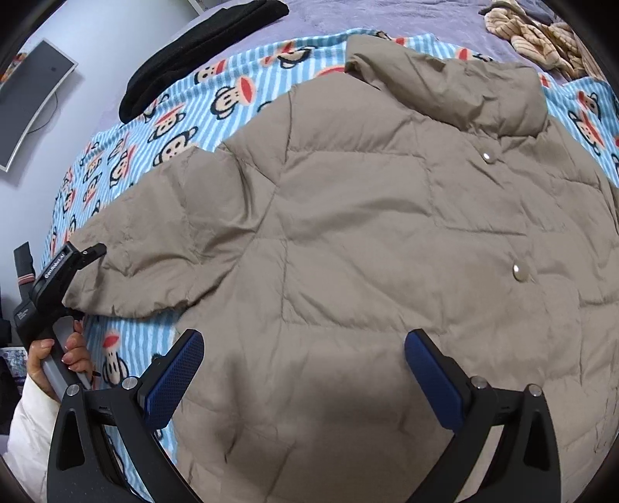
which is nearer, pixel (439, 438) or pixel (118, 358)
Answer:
pixel (439, 438)
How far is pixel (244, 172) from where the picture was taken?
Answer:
roughly 179 mm
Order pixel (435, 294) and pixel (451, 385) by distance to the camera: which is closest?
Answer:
pixel (451, 385)
